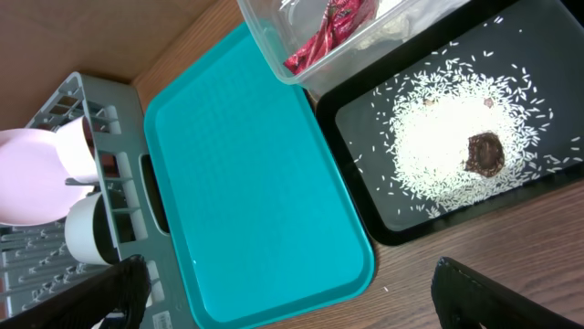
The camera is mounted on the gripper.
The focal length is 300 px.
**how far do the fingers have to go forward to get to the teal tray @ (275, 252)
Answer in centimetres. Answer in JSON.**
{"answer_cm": 24.8}

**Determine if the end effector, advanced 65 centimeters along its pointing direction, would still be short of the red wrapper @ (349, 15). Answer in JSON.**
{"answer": false}

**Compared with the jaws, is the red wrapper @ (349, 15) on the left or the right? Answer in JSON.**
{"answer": "right"}

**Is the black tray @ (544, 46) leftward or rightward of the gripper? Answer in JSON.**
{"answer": "right"}

